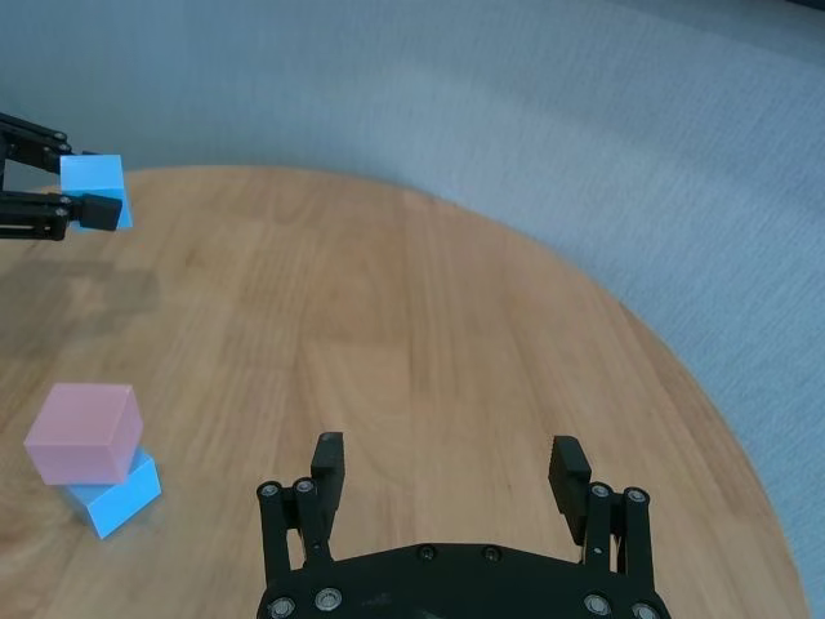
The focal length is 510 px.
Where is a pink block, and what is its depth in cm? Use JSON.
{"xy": [85, 432], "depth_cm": 19.6}
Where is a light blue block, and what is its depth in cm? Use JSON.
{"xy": [114, 495], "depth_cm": 21.5}
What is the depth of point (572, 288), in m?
0.46
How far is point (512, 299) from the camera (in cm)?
42.6
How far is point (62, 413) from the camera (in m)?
0.20
